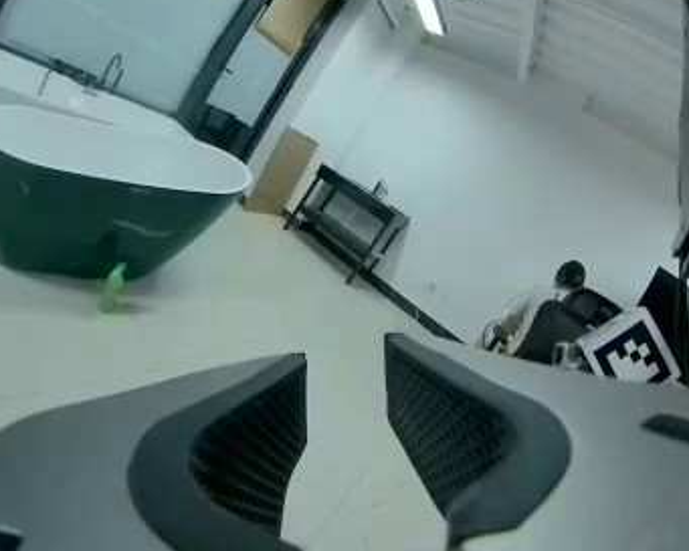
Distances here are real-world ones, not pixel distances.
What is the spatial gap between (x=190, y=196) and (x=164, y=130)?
1.139 metres

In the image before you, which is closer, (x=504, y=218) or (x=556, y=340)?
(x=556, y=340)

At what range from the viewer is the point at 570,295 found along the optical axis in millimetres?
1304

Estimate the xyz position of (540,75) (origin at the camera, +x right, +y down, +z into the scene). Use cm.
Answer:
(197.8, -184.9, 225.0)

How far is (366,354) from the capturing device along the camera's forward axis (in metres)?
2.062

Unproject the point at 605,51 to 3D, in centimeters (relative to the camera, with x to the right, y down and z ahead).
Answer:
(205.7, -156.7, 148.0)

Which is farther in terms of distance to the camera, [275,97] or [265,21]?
[275,97]

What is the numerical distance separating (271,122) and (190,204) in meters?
2.046

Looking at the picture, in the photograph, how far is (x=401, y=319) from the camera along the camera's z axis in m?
2.896

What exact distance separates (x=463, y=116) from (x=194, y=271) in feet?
9.078

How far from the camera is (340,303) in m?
2.485

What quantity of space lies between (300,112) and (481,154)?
72.43 inches

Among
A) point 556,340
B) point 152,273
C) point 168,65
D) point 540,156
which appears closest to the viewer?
point 556,340

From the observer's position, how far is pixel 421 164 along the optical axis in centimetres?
289.4

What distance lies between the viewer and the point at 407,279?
309.9 centimetres

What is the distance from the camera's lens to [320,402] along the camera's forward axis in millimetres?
1437

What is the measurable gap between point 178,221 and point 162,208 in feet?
0.342

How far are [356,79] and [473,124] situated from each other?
53.47 inches

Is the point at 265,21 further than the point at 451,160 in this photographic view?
No

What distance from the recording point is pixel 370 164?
3.122 meters

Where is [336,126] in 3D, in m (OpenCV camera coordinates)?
(-0.090, -1.645, 3.085)

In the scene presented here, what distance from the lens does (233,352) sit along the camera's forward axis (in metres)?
1.378

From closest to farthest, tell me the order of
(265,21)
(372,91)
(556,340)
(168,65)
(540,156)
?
(556,340), (168,65), (265,21), (540,156), (372,91)
